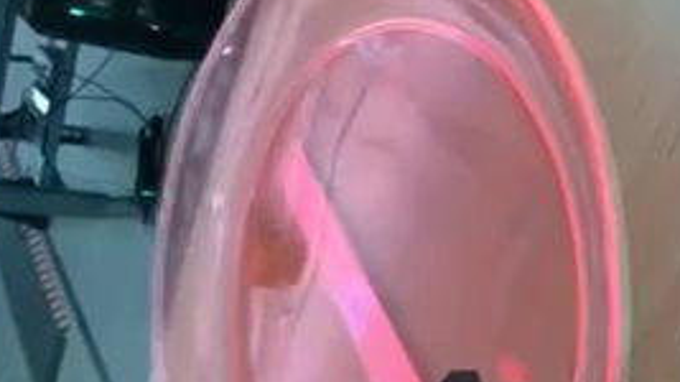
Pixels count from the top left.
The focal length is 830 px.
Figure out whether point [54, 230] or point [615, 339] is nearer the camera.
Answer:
point [615, 339]
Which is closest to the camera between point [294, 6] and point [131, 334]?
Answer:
point [294, 6]
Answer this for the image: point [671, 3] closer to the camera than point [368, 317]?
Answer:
yes
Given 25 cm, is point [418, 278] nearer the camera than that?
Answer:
yes
